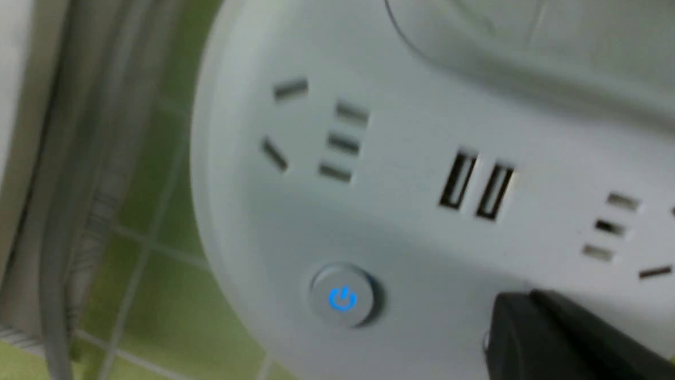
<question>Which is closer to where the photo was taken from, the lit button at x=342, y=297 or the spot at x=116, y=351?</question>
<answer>From the camera's viewpoint, the closer of the lit button at x=342, y=297 and the spot at x=116, y=351 is the lit button at x=342, y=297.</answer>
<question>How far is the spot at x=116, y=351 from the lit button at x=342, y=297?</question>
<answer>Measured in 3D, the distance from the spot at x=116, y=351 to the lit button at x=342, y=297 is 3.4 inches.</answer>
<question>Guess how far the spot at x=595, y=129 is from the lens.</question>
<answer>The range from the camera to the spot at x=595, y=129 is 4.2 inches.</answer>
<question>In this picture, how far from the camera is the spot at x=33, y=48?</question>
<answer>Judging by eye, the spot at x=33, y=48 is 4.3 inches from the camera.</answer>
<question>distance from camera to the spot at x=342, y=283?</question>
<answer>From the lens, the spot at x=342, y=283 is about 4.6 inches away.</answer>
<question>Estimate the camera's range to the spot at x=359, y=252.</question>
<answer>From the lens, the spot at x=359, y=252 is about 4.6 inches away.</answer>
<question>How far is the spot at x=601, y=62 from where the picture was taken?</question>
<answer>Along the camera's viewing axis, the spot at x=601, y=62 is 4.3 inches out.</answer>
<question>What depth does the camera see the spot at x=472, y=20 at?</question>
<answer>The distance between the camera and the spot at x=472, y=20 comes out to 4.3 inches.</answer>
